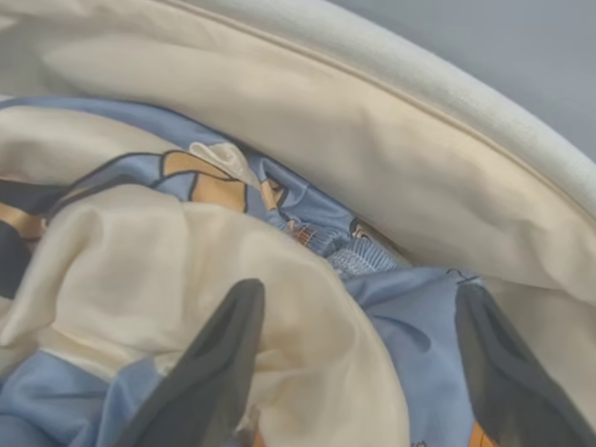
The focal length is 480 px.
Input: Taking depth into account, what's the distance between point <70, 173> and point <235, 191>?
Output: 4.7 cm
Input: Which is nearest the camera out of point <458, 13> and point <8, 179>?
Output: point <458, 13>
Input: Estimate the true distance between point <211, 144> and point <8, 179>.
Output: 6.6 cm
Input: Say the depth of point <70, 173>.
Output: 14.9 cm
